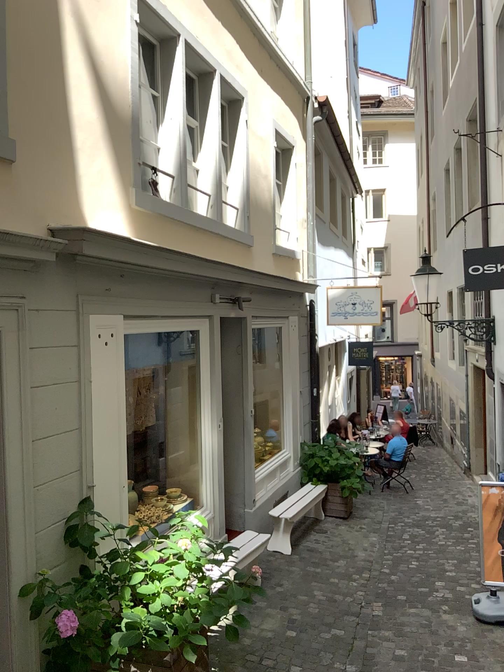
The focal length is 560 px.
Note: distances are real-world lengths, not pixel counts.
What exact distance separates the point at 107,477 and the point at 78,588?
0.84m

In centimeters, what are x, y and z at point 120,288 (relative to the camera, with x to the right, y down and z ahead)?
(-97, -33, 411)

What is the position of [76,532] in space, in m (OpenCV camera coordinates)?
(-1.08, 1.22, 3.43)

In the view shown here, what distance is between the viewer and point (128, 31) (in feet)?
13.8

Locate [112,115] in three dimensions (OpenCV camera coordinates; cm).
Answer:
(-101, -158, 405)

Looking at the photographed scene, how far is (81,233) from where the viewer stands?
11.2ft

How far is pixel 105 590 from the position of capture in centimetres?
321

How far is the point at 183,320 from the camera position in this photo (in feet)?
16.1

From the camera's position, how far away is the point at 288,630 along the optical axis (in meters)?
4.50

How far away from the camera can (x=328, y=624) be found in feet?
15.1

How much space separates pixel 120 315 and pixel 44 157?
4.02 ft

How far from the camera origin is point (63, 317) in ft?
11.4

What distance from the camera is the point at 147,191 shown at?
447 cm

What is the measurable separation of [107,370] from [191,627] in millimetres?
1748

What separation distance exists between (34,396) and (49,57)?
79.9 inches

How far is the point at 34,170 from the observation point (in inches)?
128

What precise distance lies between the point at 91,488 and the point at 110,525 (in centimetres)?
30
